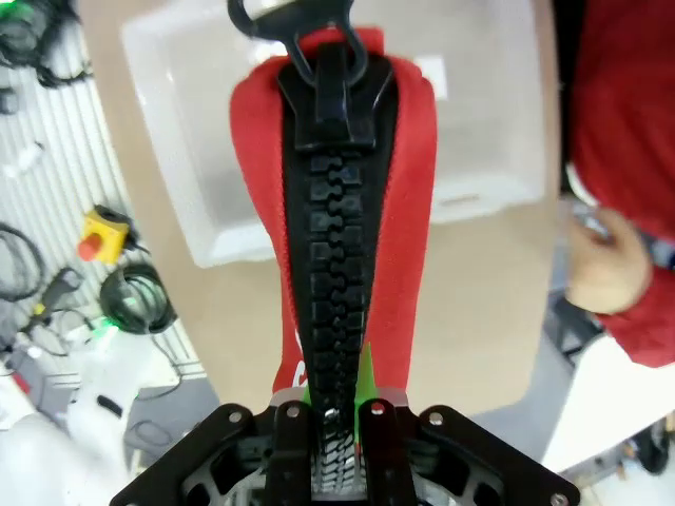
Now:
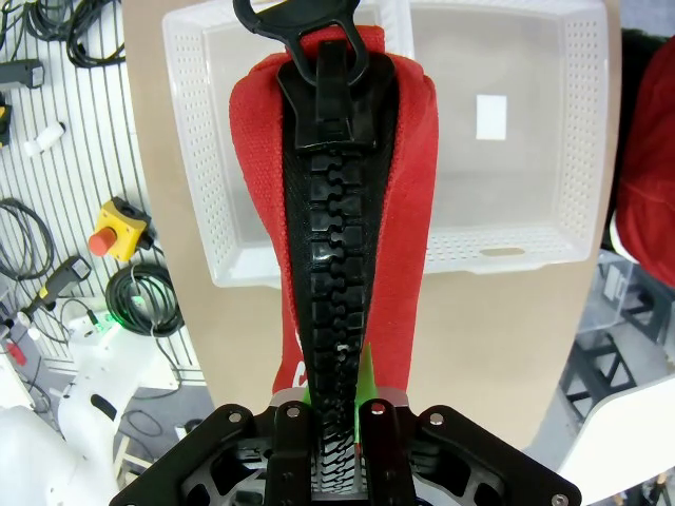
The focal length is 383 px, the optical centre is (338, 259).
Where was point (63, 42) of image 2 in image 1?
[32, 68]
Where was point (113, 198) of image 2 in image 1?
[95, 206]
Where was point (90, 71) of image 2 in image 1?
[60, 90]
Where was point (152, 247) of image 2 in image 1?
[136, 247]
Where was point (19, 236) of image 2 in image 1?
[10, 258]
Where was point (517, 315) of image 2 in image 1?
[487, 263]
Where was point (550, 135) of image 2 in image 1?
[490, 89]
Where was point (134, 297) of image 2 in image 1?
[126, 299]
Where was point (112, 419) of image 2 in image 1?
[119, 417]
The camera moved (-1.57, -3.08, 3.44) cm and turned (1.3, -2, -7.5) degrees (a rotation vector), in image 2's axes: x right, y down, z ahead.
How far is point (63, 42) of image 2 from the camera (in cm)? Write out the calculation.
Same point in image 1: (32, 68)
Lens distortion: too large to triangulate
Depth by eye ≈ 43.6 cm
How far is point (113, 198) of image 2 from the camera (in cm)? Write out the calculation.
Same point in image 1: (95, 206)
Lens distortion: too large to triangulate
Depth by eye ≈ 55.4 cm
